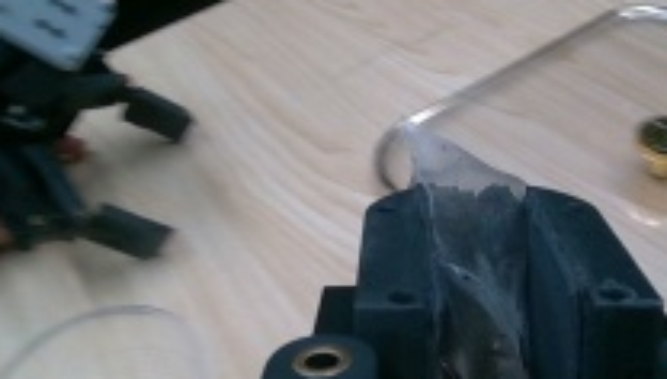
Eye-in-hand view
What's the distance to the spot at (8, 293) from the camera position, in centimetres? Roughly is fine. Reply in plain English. The estimated depth of the spot at (8, 293) from the camera is 39 centimetres.
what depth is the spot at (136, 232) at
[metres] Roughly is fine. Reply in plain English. The z-distance from the camera to the spot at (136, 232) is 0.37 metres.
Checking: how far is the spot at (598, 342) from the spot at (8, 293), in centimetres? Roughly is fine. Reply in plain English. The spot at (598, 342) and the spot at (8, 293) sit about 38 centimetres from each other.
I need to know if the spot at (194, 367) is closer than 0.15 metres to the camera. No
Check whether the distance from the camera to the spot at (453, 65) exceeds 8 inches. Yes
